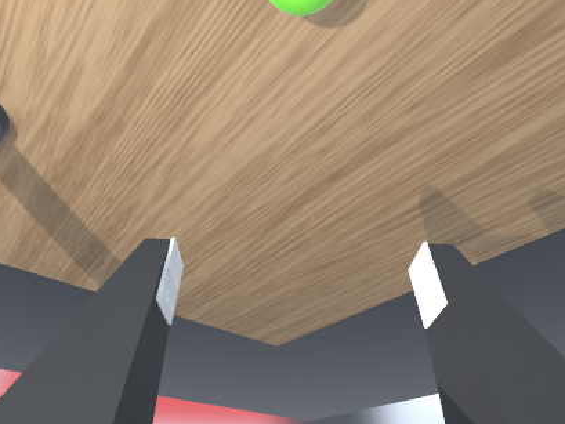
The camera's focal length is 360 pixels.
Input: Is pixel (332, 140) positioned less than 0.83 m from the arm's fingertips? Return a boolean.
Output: True
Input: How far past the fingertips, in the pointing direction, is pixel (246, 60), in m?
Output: 0.28 m
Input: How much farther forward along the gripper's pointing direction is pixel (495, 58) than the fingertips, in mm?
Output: 283 mm
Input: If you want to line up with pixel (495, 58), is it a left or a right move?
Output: Right
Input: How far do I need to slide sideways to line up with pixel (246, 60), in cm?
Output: 4 cm left
